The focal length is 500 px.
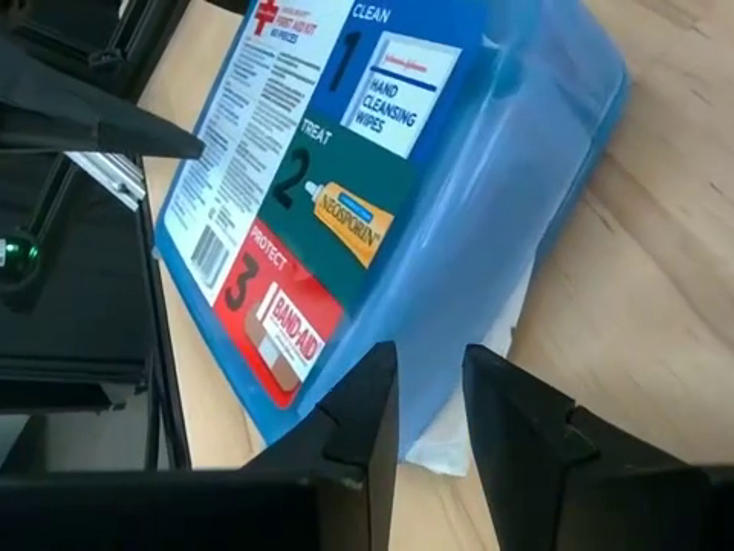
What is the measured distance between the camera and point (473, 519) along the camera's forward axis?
13.4cm

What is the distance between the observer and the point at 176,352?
0.284 m

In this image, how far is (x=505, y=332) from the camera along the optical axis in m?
0.129

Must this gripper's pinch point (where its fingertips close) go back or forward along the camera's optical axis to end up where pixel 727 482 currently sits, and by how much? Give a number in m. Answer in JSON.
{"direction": "back", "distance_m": 0.075}

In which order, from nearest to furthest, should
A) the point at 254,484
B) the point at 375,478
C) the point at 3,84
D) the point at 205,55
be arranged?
the point at 254,484 → the point at 375,478 → the point at 3,84 → the point at 205,55

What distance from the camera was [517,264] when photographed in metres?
0.123

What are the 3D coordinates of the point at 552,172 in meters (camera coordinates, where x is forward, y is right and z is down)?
(0.116, 0.044, -0.025)

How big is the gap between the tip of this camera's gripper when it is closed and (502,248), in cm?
3.2

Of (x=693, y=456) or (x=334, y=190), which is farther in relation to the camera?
(x=334, y=190)

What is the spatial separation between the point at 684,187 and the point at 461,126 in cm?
5.5

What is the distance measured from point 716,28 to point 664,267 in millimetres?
59

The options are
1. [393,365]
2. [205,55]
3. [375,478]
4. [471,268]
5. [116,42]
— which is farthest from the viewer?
[116,42]

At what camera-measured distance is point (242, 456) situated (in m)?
0.218

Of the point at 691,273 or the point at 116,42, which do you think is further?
the point at 116,42

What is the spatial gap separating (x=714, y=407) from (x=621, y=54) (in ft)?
0.301

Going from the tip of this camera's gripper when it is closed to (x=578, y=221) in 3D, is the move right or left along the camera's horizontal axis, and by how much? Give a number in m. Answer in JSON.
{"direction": "right", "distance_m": 0.041}

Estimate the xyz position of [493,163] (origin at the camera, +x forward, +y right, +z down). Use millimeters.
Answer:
(107, 28, -25)

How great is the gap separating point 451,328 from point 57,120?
147 mm

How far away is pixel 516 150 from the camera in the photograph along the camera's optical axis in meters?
0.108

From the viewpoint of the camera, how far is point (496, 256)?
0.387ft

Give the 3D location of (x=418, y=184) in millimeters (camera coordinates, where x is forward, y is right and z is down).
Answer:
(114, 12, -21)

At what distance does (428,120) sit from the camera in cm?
11.5

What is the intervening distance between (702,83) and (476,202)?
0.205ft

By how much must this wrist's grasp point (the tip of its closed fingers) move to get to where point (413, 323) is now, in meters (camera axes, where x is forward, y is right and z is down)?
(0.009, -0.004, -0.008)

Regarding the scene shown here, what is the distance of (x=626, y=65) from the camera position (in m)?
0.118

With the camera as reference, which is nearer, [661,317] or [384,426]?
[384,426]

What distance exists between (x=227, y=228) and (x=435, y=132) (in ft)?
0.288
